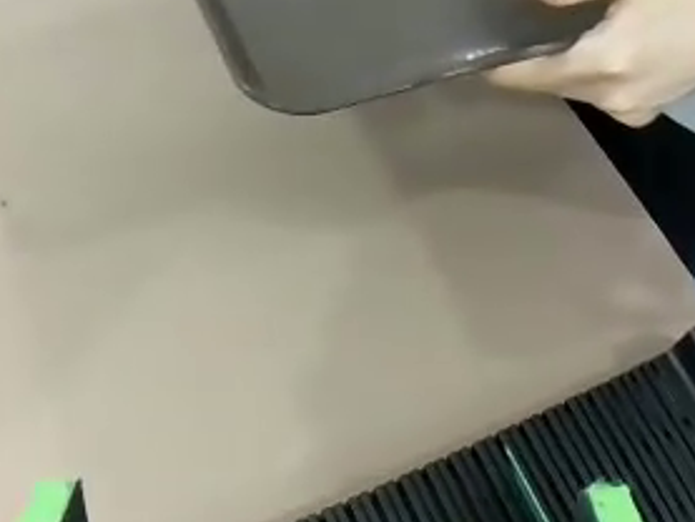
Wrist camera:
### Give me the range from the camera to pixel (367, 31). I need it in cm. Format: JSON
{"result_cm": 45.0}

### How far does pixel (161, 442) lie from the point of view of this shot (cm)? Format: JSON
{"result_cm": 52.9}

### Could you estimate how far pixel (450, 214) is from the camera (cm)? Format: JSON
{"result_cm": 60.8}

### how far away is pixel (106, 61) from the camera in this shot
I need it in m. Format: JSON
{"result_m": 0.675}

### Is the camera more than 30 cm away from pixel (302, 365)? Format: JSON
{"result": true}

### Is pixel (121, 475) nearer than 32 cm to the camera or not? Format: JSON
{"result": false}

